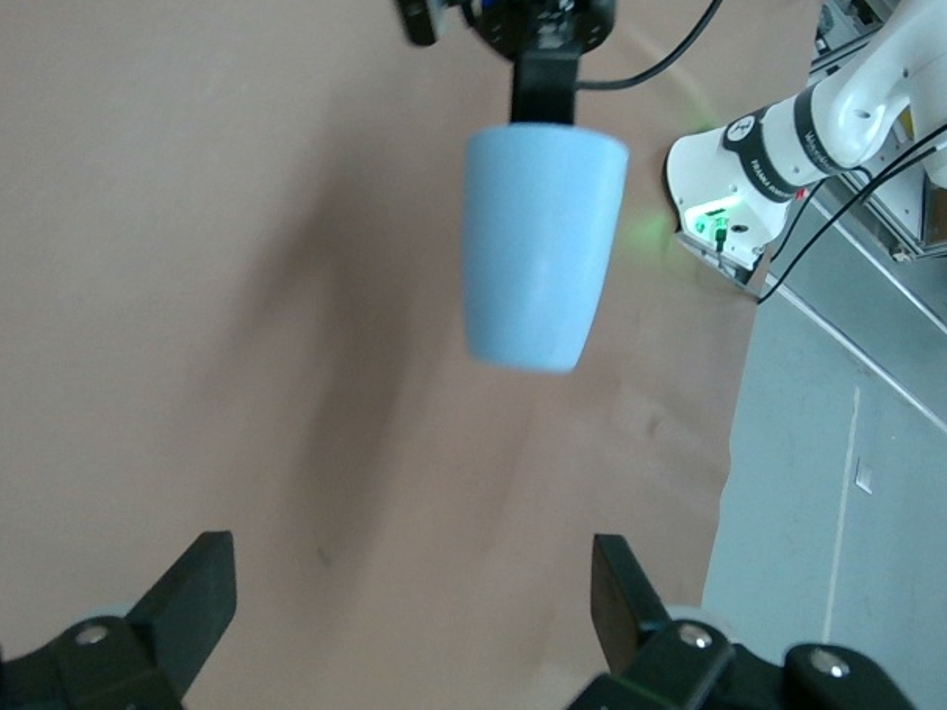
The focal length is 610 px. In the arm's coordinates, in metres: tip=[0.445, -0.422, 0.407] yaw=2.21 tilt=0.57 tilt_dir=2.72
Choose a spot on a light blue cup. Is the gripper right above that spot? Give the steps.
Light blue cup: pixel (545, 182)
Where the gripper would land: (208, 493)
Offset right in the picture ≈ 0.099 m
Offset up in the picture ≈ 0.158 m
Picture right, in the arm's axes = (cos(yaw), sin(yaw)) = (cos(2.21), sin(2.21)) = (-0.597, 0.803)
Picture up, in the arm's axes = (-sin(yaw), cos(yaw)) = (-0.803, -0.597)
Move = offset right · picture right + offset up · picture up = 0.099 · (-0.597, 0.803) + 0.158 · (-0.803, -0.597) = (-0.186, -0.015) m
New position = tip + move = (0.445, -0.422) + (-0.186, -0.015) = (0.259, -0.437) m
Length of the move = √((-0.186)² + (-0.015)²) = 0.187 m
Lined up (within 0.02 m)? 0.187 ≥ 0.02, so no
